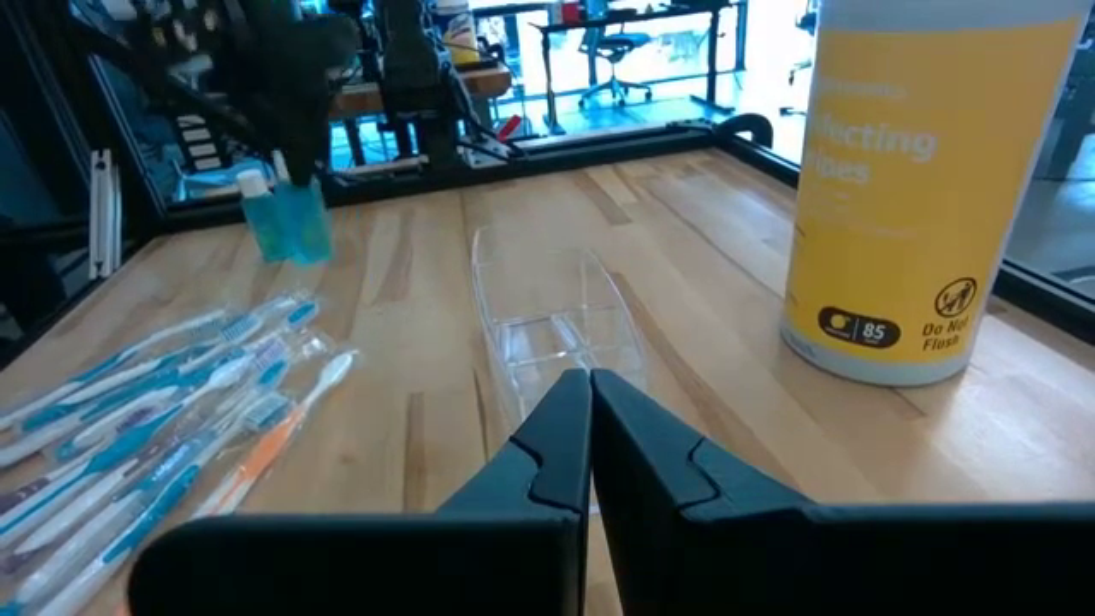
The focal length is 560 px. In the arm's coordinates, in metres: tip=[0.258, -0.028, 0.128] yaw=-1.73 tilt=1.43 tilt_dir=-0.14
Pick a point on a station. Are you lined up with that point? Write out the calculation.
Station: at (556, 334)
Spot straight below the gripper: below the image
Error right in the image ≈ -0.022 m
Error up in the image ≈ 0.251 m
Image right, in the arm's axes = (cos(yaw), sin(yaw)) = (cos(-1.73), sin(-1.73)) = (-0.159, -0.987)
Image up, in the arm's axes = (-sin(yaw), cos(yaw)) = (0.987, -0.159)
Move = error right × image right + error up × image up = -0.022 × (-0.159, -0.987) + 0.251 × (0.987, -0.159) = (0.251, -0.018) m
Goal = tip + move = (0.258, -0.028) + (0.251, -0.018) = (0.509, -0.046) m
Distance to move = √(0.251² + (-0.018)²) = 0.252 m
Lined up (within 0.02 m)? 0.252 ≥ 0.02, so no
